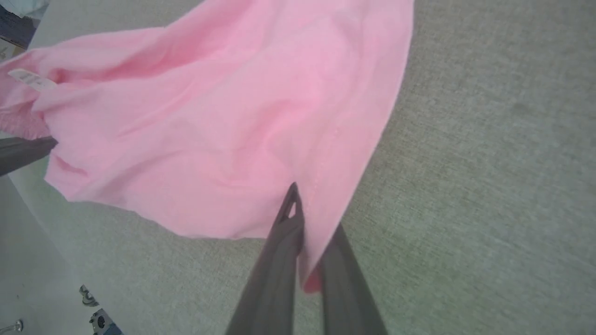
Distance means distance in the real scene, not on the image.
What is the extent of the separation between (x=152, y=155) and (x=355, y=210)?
13.4 centimetres

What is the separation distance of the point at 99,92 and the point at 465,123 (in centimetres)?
24.9

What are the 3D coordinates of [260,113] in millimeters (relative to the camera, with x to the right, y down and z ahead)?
(-19, -29, 124)

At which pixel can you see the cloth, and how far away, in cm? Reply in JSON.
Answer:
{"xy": [223, 116], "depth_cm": 13.1}

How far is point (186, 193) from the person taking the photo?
142 millimetres

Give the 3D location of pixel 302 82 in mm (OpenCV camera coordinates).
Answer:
(3, -44, 119)

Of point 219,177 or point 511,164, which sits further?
point 219,177

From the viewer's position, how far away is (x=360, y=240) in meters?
0.111

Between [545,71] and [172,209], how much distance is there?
0.208 meters

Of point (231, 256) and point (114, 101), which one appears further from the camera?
point (114, 101)

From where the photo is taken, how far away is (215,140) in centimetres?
13.2

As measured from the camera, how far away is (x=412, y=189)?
0.106 m

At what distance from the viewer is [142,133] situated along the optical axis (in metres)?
0.162

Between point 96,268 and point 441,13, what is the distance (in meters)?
0.299

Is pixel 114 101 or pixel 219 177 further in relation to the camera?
pixel 114 101

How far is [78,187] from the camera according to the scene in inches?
7.22

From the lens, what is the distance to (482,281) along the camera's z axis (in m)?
0.093

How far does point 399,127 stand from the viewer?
111 millimetres
